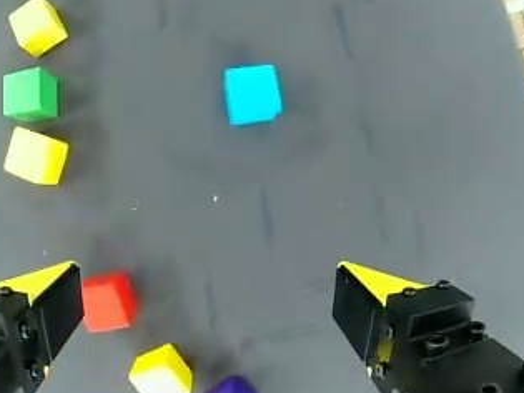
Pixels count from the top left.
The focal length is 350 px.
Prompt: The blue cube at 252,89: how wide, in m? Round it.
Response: 0.03 meters.

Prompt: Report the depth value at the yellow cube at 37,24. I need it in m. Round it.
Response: 0.21 meters.

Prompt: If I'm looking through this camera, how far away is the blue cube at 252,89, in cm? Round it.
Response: 21 centimeters.

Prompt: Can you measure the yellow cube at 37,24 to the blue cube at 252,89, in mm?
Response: 154 millimeters.

